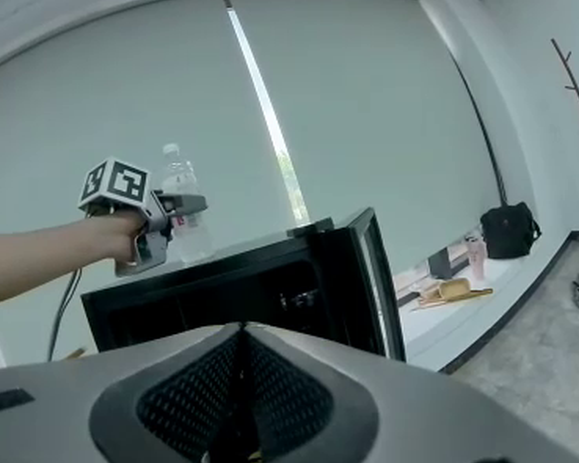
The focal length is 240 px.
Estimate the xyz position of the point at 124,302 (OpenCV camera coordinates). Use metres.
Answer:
(-0.229, 0.108, 0.286)

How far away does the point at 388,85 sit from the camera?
130.0 cm

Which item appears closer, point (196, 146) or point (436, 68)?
point (196, 146)

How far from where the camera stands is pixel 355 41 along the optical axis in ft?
4.068

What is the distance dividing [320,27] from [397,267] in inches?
58.59

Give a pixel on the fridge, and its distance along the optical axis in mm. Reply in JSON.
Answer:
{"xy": [261, 286], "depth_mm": 445}

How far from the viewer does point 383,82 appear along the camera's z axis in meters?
1.290

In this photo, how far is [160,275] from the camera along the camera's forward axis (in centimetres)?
29.8

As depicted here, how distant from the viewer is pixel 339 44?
1.205 m

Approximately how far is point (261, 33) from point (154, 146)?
2.903 feet

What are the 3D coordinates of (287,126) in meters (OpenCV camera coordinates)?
(0.004, -0.516, 1.103)

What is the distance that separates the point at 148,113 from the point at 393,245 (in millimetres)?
1423

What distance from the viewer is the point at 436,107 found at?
4.703 feet

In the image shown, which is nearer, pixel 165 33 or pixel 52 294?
pixel 52 294

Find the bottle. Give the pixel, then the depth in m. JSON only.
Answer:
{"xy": [178, 176], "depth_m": 0.370}

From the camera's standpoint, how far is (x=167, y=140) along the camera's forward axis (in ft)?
3.088

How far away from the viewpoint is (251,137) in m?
1.059

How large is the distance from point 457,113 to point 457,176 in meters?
0.507
